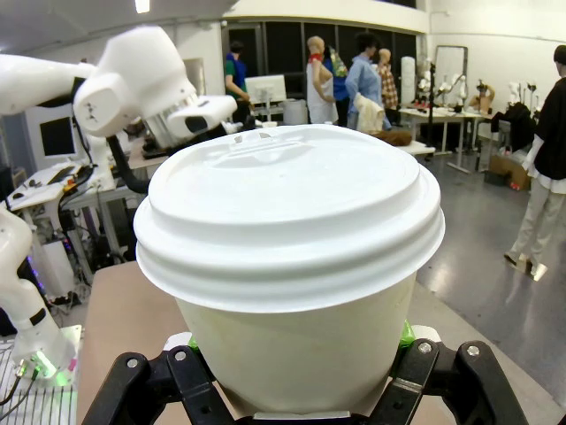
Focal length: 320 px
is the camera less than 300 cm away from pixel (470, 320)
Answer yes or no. yes
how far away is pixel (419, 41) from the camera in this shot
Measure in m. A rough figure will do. 6.41 m
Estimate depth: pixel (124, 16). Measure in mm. 4039 mm
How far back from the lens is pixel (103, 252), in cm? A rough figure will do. 203 cm
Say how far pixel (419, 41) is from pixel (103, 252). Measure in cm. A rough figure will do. 776 cm
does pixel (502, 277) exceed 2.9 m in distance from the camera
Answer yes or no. no
